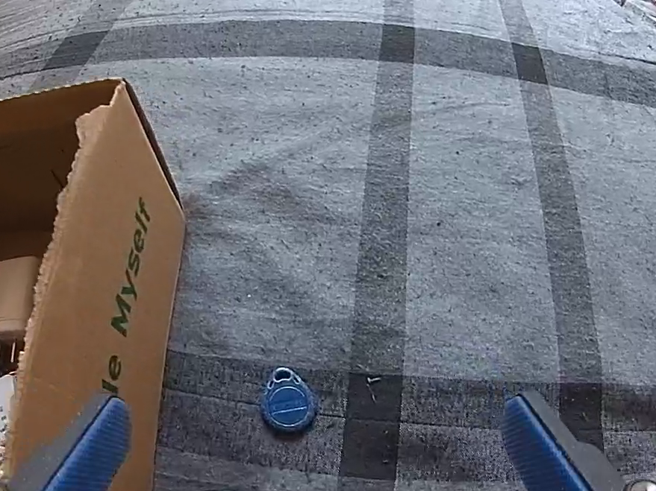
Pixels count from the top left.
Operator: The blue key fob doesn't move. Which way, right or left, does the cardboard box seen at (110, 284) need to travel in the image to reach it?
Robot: Right
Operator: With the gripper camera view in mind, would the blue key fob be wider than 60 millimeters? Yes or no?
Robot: No
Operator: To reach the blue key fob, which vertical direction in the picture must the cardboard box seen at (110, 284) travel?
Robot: Down
